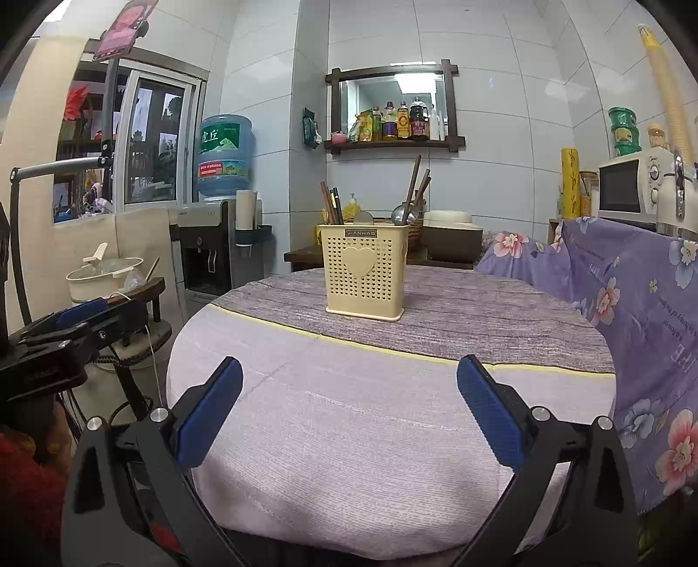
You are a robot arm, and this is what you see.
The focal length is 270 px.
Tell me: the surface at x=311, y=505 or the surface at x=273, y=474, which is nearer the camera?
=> the surface at x=311, y=505
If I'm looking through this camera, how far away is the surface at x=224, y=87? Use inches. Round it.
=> 44 inches
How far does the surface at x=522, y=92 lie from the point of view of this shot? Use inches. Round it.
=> 38 inches
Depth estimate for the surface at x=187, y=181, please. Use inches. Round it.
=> 45 inches
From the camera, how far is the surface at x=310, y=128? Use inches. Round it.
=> 46 inches
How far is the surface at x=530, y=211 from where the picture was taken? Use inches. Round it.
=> 46 inches
